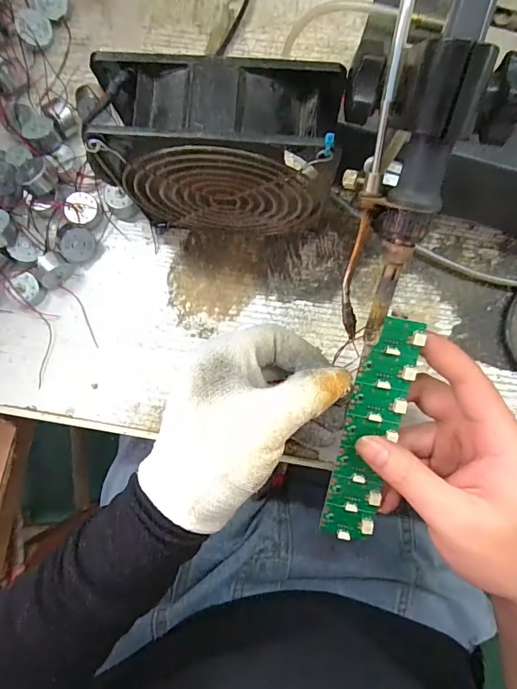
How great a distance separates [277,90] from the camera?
0.198 meters

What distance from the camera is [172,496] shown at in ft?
0.669

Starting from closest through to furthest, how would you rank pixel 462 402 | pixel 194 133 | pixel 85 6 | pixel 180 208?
pixel 194 133 → pixel 462 402 → pixel 180 208 → pixel 85 6

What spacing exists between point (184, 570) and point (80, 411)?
171 millimetres

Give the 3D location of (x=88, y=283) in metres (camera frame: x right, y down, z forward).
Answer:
(-0.125, -0.045, 0.307)

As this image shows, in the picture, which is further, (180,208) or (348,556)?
(348,556)

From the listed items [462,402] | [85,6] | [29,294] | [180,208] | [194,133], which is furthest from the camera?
[85,6]

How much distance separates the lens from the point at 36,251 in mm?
299

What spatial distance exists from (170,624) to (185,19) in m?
0.480

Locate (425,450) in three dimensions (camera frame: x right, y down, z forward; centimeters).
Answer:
(10.2, 6.5, 25.5)

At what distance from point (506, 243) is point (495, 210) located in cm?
2.5

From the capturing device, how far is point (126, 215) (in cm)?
30.9

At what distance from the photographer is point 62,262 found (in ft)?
0.968

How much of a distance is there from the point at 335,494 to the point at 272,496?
187 mm

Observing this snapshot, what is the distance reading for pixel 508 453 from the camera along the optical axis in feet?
0.689

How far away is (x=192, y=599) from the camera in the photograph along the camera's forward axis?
1.134 feet

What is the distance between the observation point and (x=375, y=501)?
24.7cm

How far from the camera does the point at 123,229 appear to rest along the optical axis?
12.20 inches

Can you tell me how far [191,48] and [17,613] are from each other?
0.398 metres

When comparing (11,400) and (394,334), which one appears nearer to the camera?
(394,334)

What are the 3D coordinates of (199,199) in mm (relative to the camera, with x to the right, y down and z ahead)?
(-35, -86, 245)

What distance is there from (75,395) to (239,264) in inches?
5.96

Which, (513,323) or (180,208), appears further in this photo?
(513,323)
